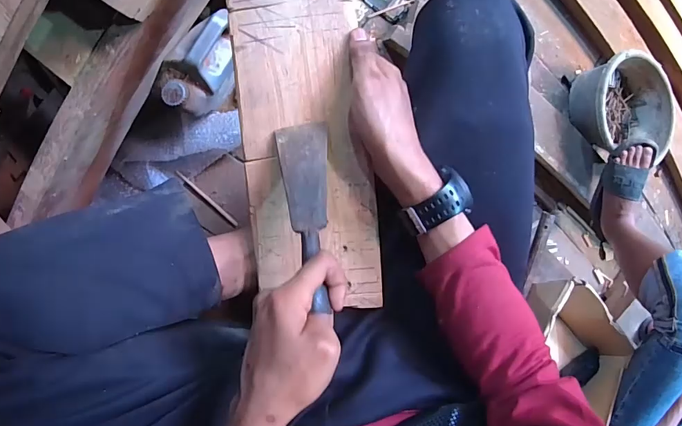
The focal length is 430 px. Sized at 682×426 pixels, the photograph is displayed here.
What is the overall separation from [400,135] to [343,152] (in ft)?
0.205

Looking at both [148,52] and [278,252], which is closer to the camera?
[278,252]

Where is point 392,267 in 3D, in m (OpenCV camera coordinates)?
(0.053, 0.054, 0.424)

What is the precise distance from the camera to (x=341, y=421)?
37.3 cm

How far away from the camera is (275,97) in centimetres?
37.2

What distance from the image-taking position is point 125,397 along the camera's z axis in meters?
0.313

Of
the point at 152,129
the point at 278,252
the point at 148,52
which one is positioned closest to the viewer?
the point at 278,252

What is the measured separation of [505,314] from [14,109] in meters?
1.131

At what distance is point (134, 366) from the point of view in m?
0.321

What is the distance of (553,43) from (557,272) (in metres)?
0.654

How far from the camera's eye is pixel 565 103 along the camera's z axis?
98.9cm

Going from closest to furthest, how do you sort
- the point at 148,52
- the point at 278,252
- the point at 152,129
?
the point at 278,252
the point at 148,52
the point at 152,129

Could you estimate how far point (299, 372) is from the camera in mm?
276

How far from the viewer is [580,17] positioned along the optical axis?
87.9 cm

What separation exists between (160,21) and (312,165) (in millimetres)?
322

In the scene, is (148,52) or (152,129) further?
(152,129)

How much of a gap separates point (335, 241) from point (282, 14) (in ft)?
0.706

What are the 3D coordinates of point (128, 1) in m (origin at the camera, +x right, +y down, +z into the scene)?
(-0.217, -0.231, 0.372)

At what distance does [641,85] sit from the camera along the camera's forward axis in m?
0.870

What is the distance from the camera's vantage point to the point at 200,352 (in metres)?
0.378

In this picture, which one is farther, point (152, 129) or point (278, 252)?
point (152, 129)

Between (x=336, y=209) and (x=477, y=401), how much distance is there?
9.45 inches

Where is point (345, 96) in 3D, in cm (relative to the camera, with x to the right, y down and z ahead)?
(0.6, -10.2, 36.7)
